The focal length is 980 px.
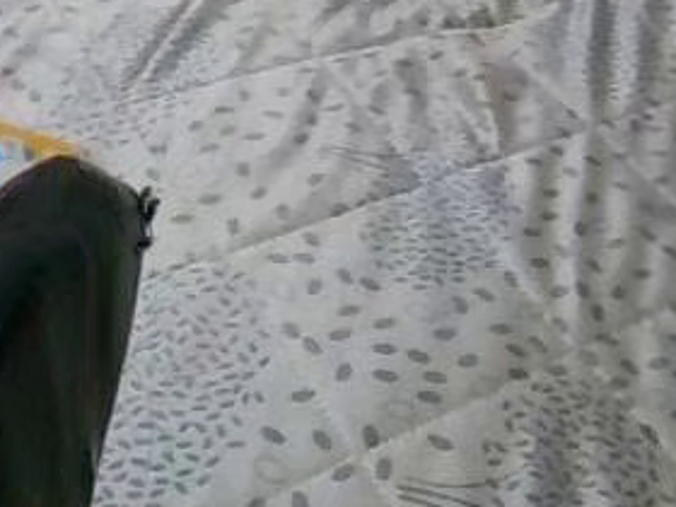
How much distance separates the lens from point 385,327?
37.7cm

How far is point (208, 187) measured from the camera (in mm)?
417

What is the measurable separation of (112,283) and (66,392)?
0.014m

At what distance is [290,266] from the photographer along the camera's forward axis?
39.2 cm

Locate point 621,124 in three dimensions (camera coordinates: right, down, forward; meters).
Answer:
(0.141, -0.064, 0.478)

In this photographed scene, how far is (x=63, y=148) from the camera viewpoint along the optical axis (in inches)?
16.36

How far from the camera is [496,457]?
1.132 ft

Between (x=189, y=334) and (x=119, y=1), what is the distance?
8.46 inches

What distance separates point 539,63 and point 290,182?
6.46 inches

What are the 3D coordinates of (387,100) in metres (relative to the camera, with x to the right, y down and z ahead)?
(0.024, -0.074, 0.470)

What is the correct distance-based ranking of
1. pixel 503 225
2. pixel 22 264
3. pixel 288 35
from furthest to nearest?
1. pixel 288 35
2. pixel 503 225
3. pixel 22 264

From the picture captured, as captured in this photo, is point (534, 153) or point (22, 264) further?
point (534, 153)

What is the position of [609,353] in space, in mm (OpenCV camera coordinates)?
(106, 39, 381)

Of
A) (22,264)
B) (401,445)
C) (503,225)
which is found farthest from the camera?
(503,225)

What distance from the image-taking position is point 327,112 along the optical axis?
0.459m

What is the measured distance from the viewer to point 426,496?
333 millimetres

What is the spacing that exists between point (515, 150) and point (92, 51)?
0.206 m

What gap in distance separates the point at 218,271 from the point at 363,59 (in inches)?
6.25

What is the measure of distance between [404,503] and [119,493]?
3.60 inches

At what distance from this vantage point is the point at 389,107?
0.466 metres

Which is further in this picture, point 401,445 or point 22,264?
point 401,445

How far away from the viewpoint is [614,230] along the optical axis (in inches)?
16.80
